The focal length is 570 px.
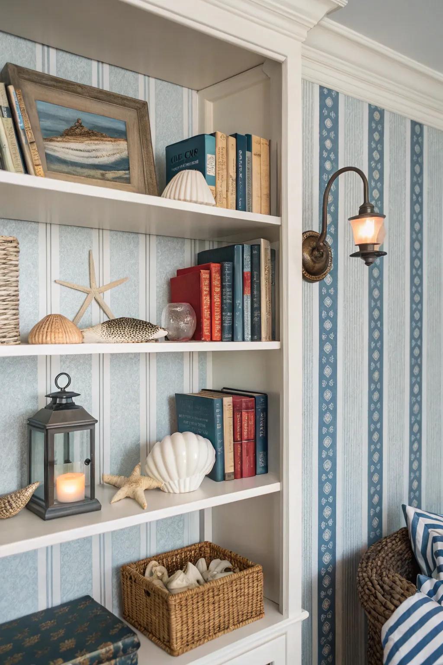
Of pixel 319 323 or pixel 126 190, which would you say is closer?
pixel 126 190

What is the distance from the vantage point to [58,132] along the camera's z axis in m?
1.43

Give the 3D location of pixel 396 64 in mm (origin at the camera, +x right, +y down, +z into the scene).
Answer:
(683, -1044, 2205)

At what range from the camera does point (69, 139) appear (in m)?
1.44

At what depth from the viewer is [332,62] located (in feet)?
6.63

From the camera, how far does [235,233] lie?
1732 mm

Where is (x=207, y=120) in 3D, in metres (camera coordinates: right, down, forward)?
(-0.04, -0.69, 1.84)

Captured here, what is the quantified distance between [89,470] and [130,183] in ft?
2.50

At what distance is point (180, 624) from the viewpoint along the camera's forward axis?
1.42m

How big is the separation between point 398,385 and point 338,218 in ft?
2.45

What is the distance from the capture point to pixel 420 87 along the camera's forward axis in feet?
7.67

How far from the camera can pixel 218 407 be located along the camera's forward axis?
161 cm

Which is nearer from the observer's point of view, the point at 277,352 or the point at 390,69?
the point at 277,352

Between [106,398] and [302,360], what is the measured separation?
0.71 meters

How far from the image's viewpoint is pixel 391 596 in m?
1.68

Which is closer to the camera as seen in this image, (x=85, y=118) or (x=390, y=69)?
(x=85, y=118)

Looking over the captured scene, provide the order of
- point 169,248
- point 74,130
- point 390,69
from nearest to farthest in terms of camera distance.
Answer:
point 74,130, point 169,248, point 390,69

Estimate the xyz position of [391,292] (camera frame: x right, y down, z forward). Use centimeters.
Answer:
(69, -17, 232)

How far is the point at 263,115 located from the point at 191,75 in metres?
0.26

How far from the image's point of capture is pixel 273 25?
1.52 meters

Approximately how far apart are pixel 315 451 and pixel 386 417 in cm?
43

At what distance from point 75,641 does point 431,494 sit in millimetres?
1763

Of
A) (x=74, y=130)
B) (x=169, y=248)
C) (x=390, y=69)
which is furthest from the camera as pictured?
(x=390, y=69)
